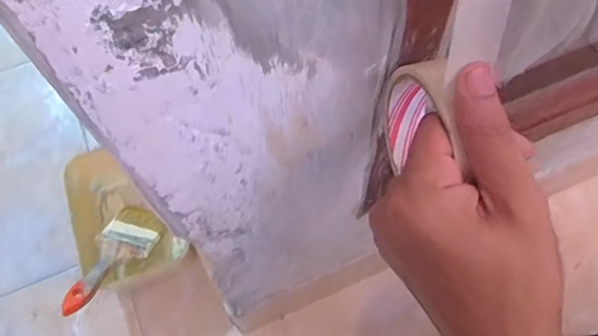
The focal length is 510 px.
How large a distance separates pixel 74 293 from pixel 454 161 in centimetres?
50.8

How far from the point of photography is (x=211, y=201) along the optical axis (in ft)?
1.116

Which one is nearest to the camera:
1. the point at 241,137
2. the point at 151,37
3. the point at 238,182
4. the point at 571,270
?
the point at 151,37

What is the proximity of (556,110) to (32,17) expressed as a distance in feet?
1.522

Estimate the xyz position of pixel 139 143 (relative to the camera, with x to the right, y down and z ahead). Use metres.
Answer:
(-0.080, -0.012, 0.253)

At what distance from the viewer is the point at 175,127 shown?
0.838ft

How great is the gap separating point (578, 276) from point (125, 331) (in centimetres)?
62.7

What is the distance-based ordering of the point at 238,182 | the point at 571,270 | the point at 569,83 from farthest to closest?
the point at 571,270
the point at 569,83
the point at 238,182

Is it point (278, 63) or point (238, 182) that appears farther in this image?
point (238, 182)

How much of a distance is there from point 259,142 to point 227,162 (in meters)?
0.023

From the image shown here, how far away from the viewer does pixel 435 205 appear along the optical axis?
219 millimetres

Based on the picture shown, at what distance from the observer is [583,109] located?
0.508 meters

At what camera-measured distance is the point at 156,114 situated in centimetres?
24.0

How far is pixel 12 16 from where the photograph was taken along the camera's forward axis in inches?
6.60

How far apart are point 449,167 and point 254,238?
235 mm

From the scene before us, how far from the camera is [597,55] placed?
511 millimetres

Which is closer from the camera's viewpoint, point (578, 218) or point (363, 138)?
point (363, 138)

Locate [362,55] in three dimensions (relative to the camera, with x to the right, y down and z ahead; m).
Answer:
(0.034, -0.060, 0.270)

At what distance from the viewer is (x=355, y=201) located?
45.0cm

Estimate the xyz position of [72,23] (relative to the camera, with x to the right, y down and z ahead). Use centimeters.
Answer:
(-8.0, -5.1, 17.9)

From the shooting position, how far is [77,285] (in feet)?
1.972

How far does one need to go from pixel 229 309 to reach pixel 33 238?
0.379m

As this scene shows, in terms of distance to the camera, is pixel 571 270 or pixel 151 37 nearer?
pixel 151 37
